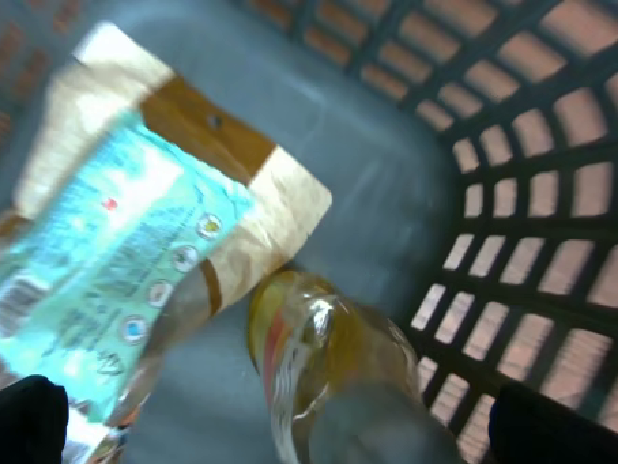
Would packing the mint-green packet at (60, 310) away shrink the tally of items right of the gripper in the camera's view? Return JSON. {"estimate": "no"}
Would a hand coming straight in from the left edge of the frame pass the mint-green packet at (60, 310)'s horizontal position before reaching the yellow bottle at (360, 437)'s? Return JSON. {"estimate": "yes"}
